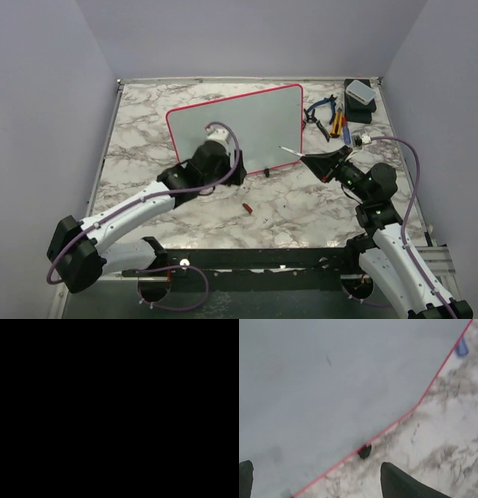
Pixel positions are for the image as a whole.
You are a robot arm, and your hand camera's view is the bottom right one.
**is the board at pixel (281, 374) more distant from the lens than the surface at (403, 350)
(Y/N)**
N

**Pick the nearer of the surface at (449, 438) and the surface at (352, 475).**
the surface at (352, 475)

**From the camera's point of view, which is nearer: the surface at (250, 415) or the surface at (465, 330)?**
Closer: the surface at (250, 415)

